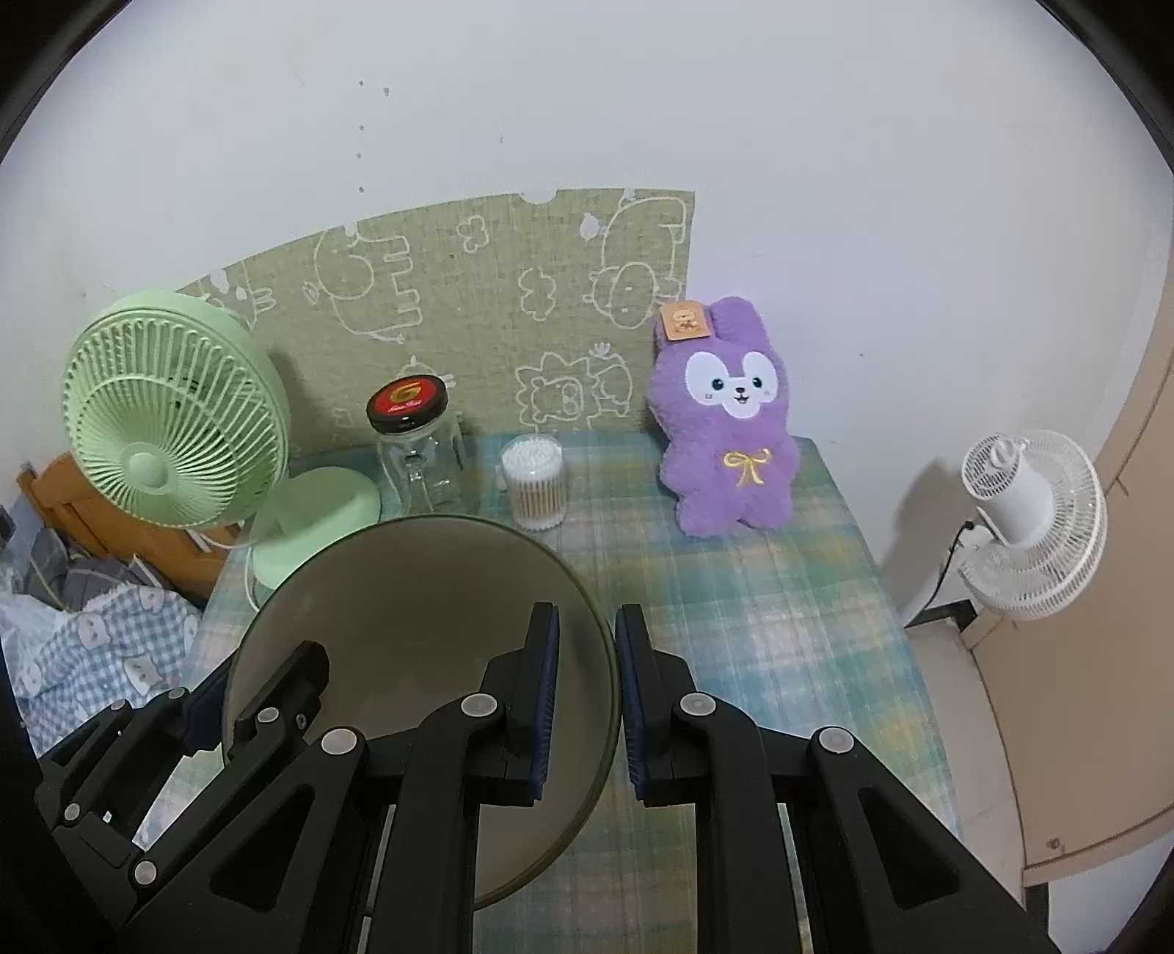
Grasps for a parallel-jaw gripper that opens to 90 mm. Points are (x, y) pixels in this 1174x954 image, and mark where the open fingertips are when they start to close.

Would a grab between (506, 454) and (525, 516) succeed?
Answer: Yes

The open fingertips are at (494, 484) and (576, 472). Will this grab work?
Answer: Yes

